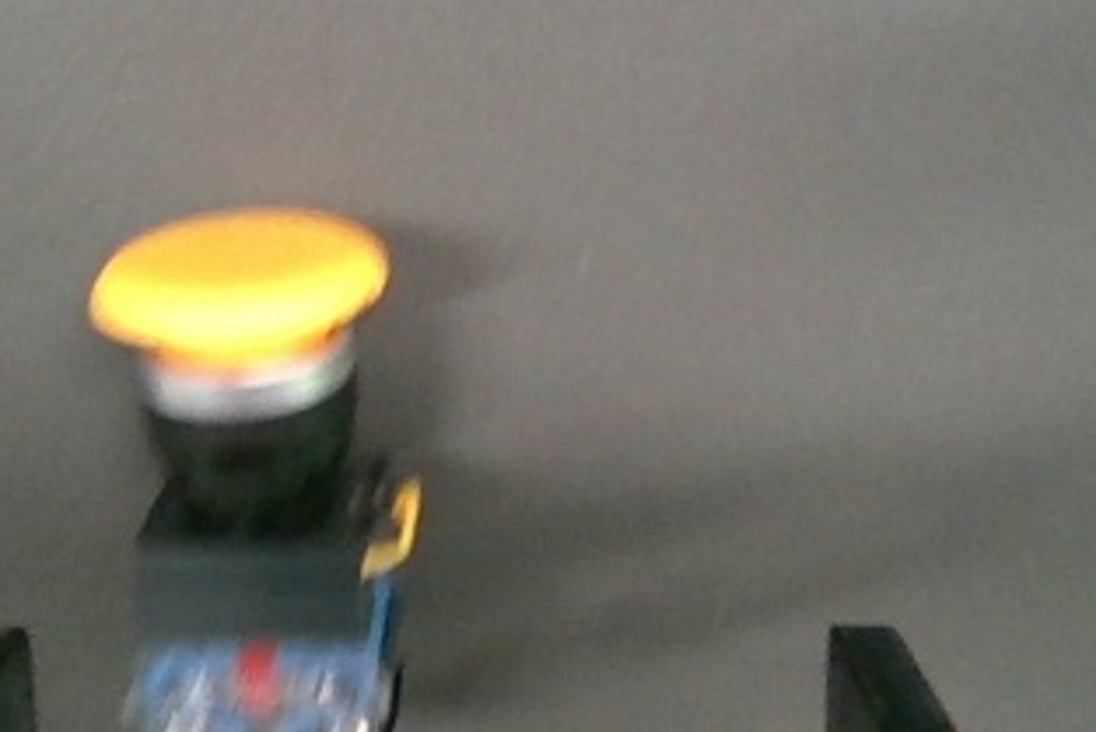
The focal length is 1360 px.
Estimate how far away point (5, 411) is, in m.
0.21
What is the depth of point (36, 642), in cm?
22.0
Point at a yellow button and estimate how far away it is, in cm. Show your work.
Pixel: (229, 288)
Edges: (96, 287), (383, 287)
Size in pixels = 383 - 96 = 287 px
Actual size ≈ 3.8 cm
Depth = focal length · actual size / size in pixels = 1360 · 3.8 / 287 = 18.0 cm
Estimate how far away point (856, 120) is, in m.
0.20
